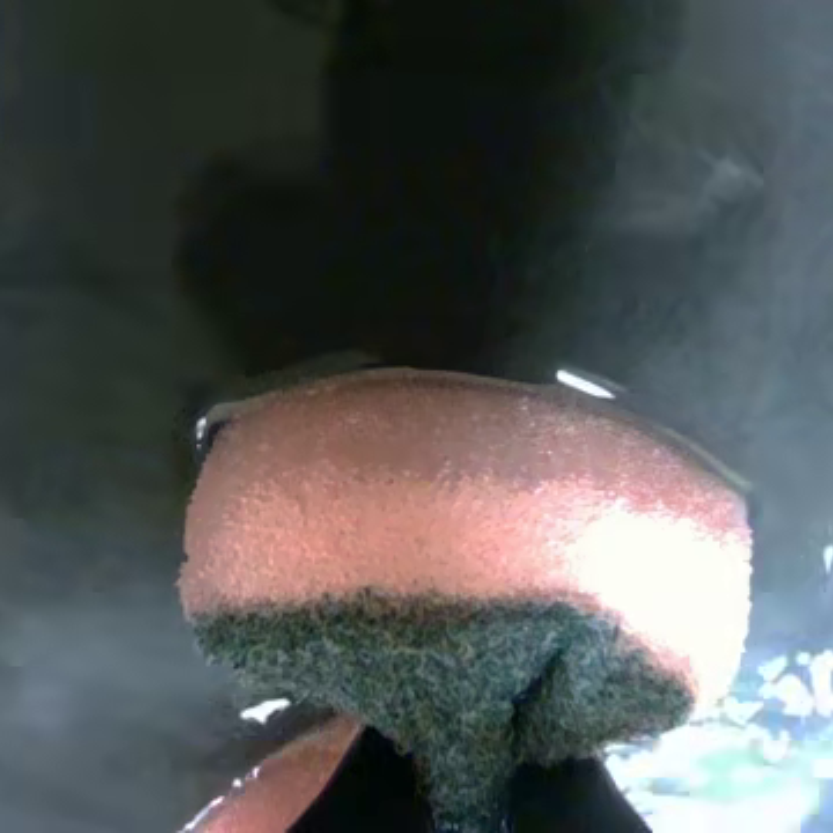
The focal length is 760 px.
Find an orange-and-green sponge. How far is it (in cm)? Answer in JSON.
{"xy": [468, 544], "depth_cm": 6.7}
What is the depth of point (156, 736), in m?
0.102
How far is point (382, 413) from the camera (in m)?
0.071
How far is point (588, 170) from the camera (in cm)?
6.8
